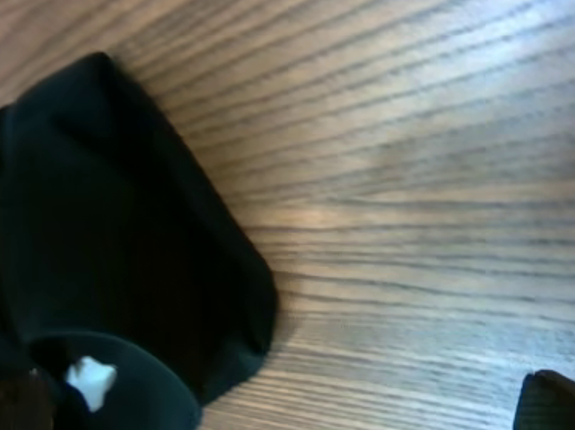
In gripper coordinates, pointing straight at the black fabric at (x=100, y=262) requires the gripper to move down.
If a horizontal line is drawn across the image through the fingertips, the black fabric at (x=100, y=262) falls above it.
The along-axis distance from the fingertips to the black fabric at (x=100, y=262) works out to 0.101 m.
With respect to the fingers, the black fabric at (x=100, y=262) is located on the left.
